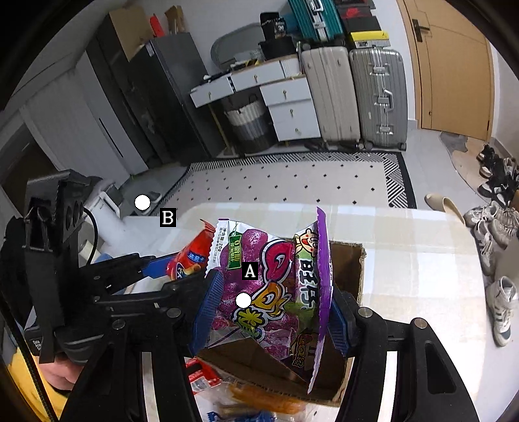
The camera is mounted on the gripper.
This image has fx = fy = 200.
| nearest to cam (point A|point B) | Point A |
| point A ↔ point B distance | 2175 millimetres |
